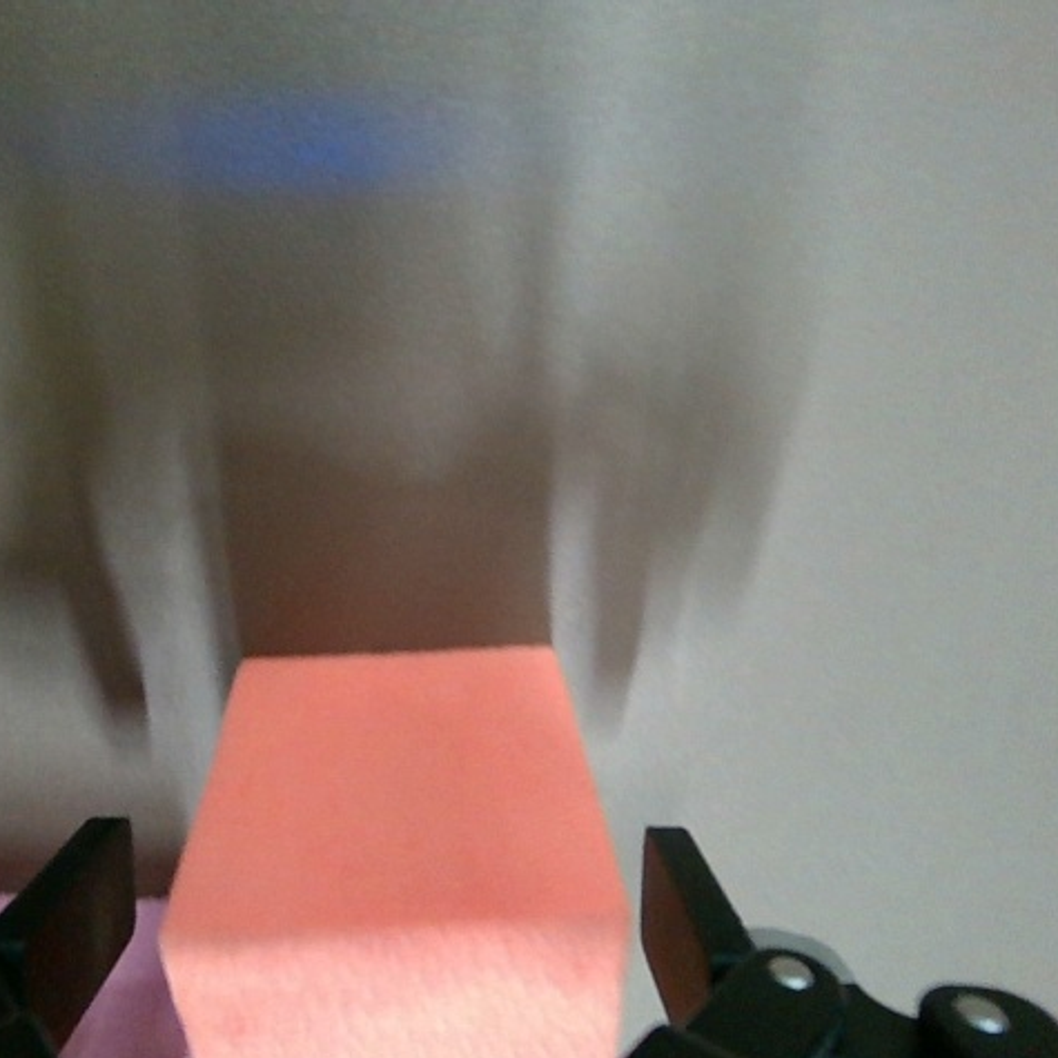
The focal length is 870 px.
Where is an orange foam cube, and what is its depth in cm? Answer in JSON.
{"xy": [393, 858], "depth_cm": 11.5}
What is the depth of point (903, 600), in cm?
16.1
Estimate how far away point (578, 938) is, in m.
0.107
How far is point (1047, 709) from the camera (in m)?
0.175
